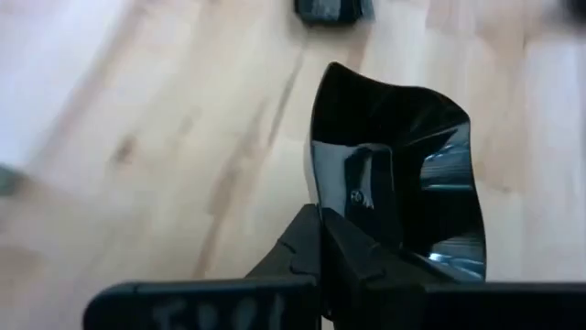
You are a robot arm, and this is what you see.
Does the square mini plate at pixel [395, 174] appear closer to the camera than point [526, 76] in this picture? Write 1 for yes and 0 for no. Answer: 1
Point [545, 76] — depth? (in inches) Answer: roughly 9.6 in
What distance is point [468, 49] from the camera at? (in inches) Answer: roughly 9.6 in
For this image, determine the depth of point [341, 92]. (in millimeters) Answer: roughly 130 mm
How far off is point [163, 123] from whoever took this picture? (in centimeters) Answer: roughly 18.9 cm
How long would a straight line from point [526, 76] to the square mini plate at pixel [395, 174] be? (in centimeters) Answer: roughly 19.0 cm
